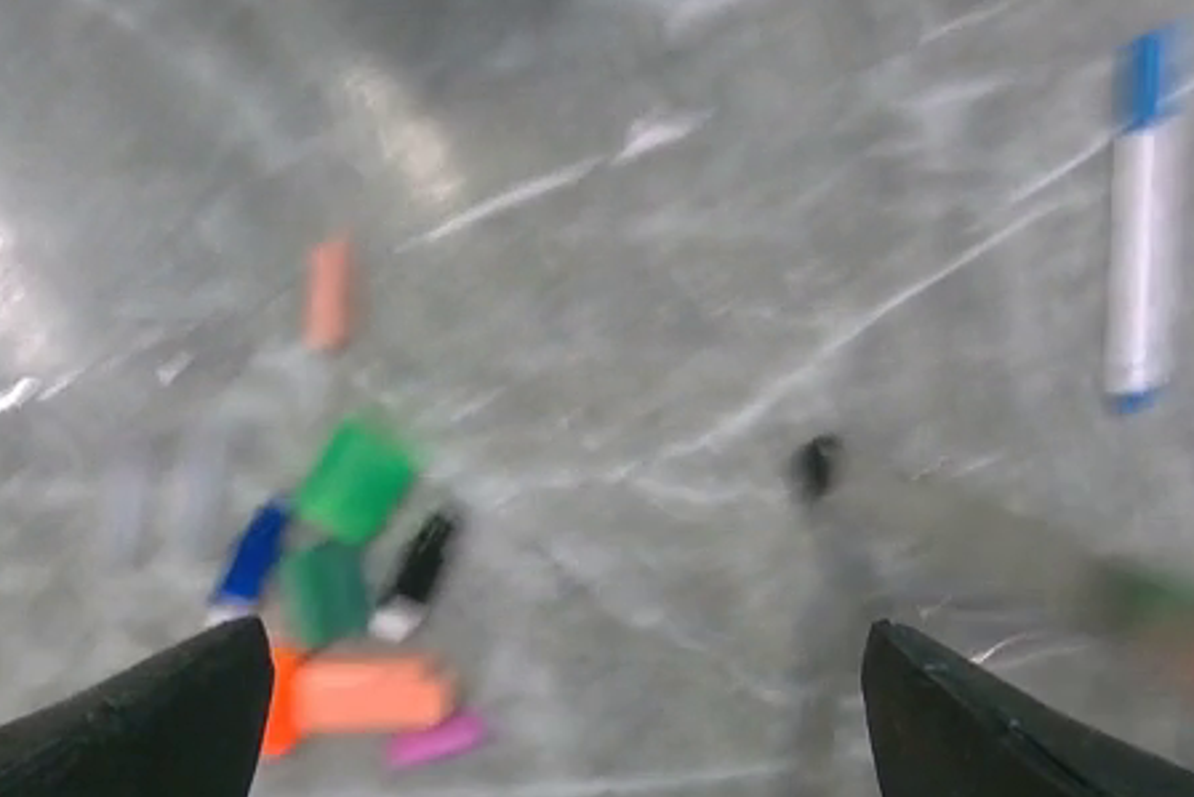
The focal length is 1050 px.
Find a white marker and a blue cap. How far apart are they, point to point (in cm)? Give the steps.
White marker: at (1150, 145), depth ≈ 34.8 cm
Blue cap: at (1150, 81), depth ≈ 34.6 cm
Difference across the image ≈ 2.1 cm
Depth difference = 34.8 - 34.6 = 0.2 cm
Straight-line distance = √(difference across the image² + depth difference²) = √(2.1² + 0.2²) = 2.1 cm
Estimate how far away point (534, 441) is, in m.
0.333
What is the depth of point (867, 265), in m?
0.343
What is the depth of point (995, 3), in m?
0.336
